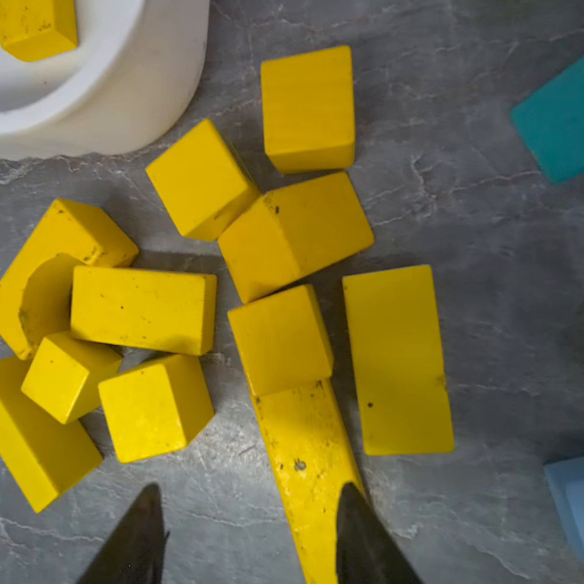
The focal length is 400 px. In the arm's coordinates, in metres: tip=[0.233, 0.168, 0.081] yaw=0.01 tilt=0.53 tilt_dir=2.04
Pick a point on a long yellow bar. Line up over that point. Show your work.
Long yellow bar: at (301, 461)
Where the gripper would land: (283, 431)
Gap right in the picture ≈ 0.007 m
Gap up in the picture ≈ -0.010 m
Picture right, in the arm's axes = (cos(yaw), sin(yaw)) = (cos(0.01), sin(0.01)) = (1.000, 0.010)
Picture up, in the arm's axes = (-sin(yaw), cos(yaw)) = (-0.010, 1.000)
Move = gap right × picture right + gap up × picture up = 0.007 × (1.000, 0.010) + (-0.010) × (-0.010, 1.000) = (0.007, -0.010) m
New position = tip + move = (0.233, 0.168) + (0.007, -0.010) = (0.240, 0.158) m
Distance to move = √(0.007² + (-0.010)²) = 0.012 m
Lined up to begin with (within 0.02 m)? 0.012 < 0.02, so yes
